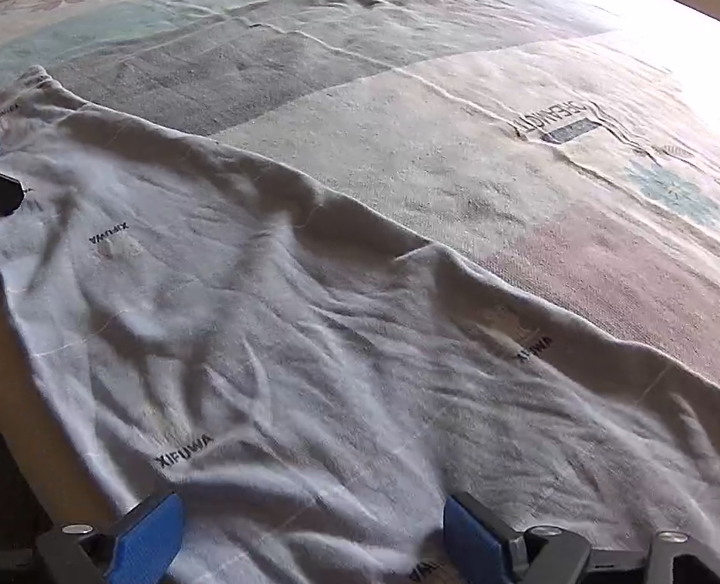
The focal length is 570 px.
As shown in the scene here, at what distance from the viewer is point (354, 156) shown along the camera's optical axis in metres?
0.305

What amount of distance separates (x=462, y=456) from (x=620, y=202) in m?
0.209

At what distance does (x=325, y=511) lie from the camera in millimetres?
152

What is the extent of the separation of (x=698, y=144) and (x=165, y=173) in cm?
39.6

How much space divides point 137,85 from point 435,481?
353mm

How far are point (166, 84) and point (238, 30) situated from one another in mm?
130

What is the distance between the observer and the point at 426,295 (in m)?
0.217

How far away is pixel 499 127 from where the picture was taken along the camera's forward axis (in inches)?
13.81

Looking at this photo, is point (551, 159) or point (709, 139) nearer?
point (551, 159)

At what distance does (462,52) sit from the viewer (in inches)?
18.03

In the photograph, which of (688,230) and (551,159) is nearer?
(688,230)

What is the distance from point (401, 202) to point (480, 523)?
186 millimetres

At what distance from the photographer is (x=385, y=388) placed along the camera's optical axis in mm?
185

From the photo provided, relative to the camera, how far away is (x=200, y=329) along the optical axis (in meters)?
0.200

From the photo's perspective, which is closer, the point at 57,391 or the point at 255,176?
the point at 57,391

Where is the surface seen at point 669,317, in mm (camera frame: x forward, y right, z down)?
(233, 140, 7)

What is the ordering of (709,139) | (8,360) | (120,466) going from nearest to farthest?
1. (120,466)
2. (8,360)
3. (709,139)

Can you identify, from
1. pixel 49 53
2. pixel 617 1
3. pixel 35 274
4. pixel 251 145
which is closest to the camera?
pixel 35 274

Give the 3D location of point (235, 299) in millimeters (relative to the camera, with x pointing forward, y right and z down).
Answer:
(211, -46, 2)

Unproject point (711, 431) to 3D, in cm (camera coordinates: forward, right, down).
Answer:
(17.4, 12.8, 4.5)

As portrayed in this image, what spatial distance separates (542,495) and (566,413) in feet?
0.107

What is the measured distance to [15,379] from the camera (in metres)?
0.184

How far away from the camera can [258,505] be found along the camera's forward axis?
5.98 inches
